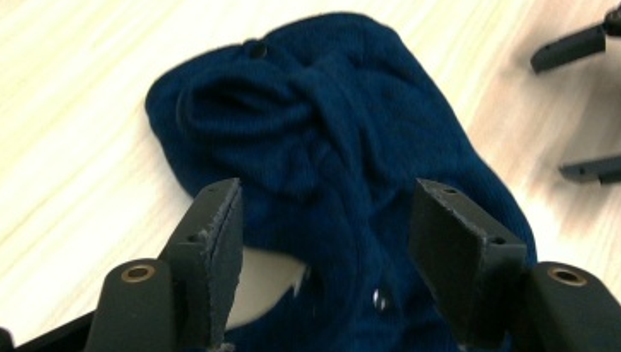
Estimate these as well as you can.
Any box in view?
Nope.

